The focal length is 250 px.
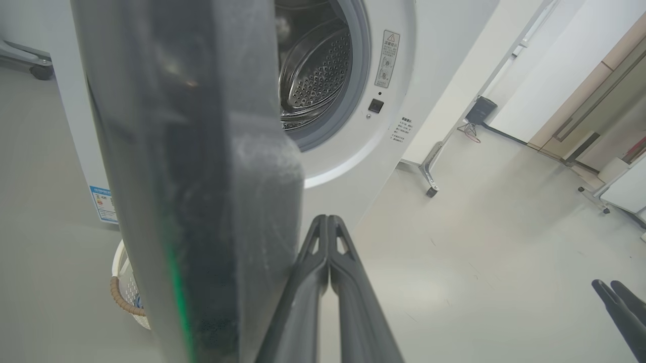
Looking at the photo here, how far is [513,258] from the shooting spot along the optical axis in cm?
110.4

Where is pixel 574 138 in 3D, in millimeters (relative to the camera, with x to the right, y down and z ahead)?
(3098, -661, 2967)

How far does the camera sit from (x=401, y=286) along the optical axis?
2.507 ft

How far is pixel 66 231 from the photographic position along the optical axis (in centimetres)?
52.3

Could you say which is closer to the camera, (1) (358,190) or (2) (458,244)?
(1) (358,190)

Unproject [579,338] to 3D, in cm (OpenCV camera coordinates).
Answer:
(94.3, 54.7, 86.3)

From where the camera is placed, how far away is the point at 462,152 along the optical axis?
2009 millimetres

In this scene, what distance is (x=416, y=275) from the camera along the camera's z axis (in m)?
0.82

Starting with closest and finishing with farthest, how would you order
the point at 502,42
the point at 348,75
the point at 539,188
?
1. the point at 348,75
2. the point at 502,42
3. the point at 539,188

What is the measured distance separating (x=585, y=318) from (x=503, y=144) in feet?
7.68

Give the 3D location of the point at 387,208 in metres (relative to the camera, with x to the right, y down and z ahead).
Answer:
(0.263, 0.071, 1.038)

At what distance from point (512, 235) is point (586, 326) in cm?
46.4

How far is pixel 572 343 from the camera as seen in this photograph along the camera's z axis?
832 millimetres

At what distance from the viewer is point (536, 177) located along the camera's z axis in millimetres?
2302

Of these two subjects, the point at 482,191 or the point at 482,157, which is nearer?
the point at 482,191

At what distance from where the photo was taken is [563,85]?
2662 mm

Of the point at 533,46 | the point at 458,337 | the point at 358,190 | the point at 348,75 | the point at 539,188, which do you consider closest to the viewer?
the point at 348,75

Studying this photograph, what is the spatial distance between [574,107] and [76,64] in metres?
4.21

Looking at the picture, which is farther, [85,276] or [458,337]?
[458,337]

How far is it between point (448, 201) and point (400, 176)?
11.02 inches

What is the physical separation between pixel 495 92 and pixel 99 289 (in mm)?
3840

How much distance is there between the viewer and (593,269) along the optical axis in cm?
132.3

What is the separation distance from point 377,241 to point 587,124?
3.71 m
